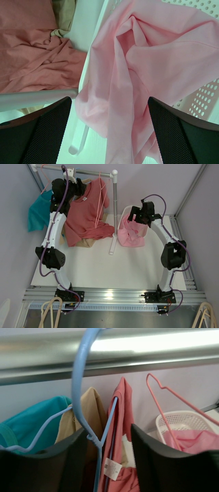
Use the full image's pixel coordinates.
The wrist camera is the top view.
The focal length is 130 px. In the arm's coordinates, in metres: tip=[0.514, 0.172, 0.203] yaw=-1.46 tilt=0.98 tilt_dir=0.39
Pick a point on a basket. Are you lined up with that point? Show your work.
Basket: at (205, 99)
Spot straight below the gripper: (132, 93)
Offset right in the picture ≈ 0.120 m
Offset up in the picture ≈ -0.010 m
Picture right, in the arm's axes = (cos(yaw), sin(yaw)) = (cos(-1.46), sin(-1.46)) = (0.111, -0.994)
Picture up, in the arm's axes = (-sin(yaw), cos(yaw)) = (0.994, 0.111)
Move = offset right * picture right + offset up * picture up = 0.120 * (0.111, -0.994) + (-0.010) * (0.994, 0.111) = (0.003, -0.120) m
Goal = tip + move = (0.514, 0.172) + (0.003, -0.120) = (0.517, 0.052) m
Distance to move = sqrt(0.003^2 + (-0.120)^2) = 0.120 m
Lined up (within 0.02 m)? 0.120 >= 0.02, so no
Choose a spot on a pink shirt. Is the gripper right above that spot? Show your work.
Pink shirt: at (137, 61)
Spot straight below the gripper: (132, 93)
Offset right in the picture ≈ 0.007 m
Offset up in the picture ≈ 0.061 m
Picture right, in the arm's axes = (cos(yaw), sin(yaw)) = (cos(-1.46), sin(-1.46)) = (0.111, -0.994)
Picture up, in the arm's axes = (-sin(yaw), cos(yaw)) = (0.994, 0.111)
Move = offset right * picture right + offset up * picture up = 0.007 * (0.111, -0.994) + 0.061 * (0.994, 0.111) = (0.061, 0.000) m
Goal = tip + move = (0.514, 0.172) + (0.061, 0.000) = (0.575, 0.172) m
Distance to move = sqrt(0.061^2 + 0.000^2) = 0.061 m
Lined up (within 0.02 m)? 0.061 >= 0.02, so no
